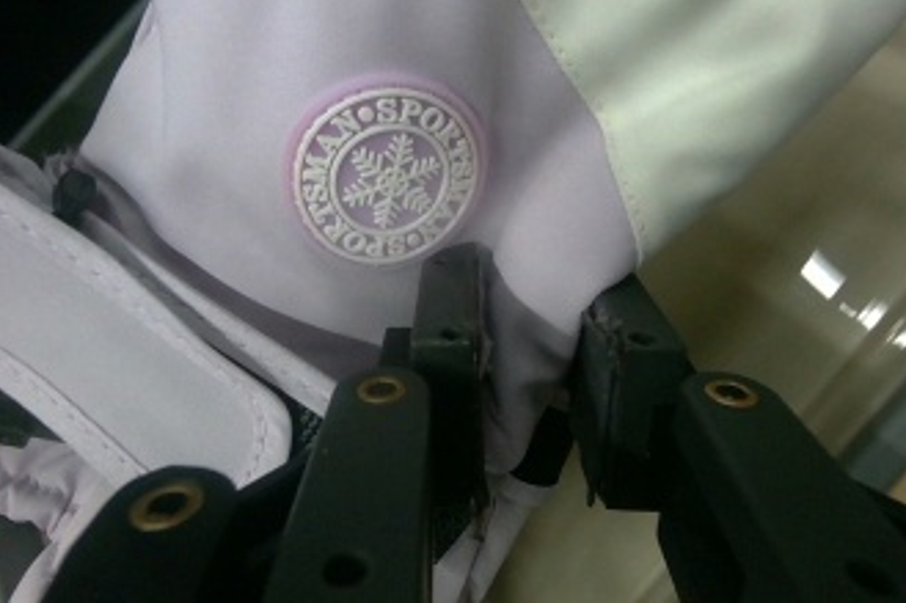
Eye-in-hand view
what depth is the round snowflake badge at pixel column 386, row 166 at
Close to 8.4 cm.
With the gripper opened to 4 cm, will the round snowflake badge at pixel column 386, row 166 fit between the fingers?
yes
